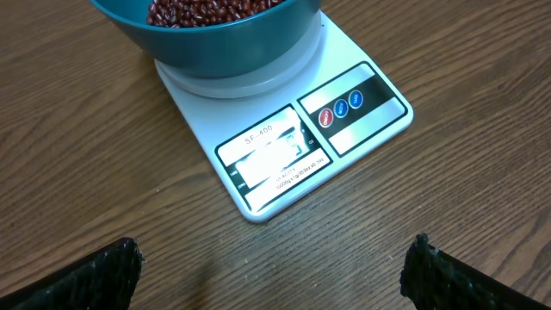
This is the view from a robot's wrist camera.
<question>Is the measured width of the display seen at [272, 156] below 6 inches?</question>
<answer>Yes.</answer>
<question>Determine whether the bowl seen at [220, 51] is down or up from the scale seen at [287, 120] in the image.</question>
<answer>up</answer>
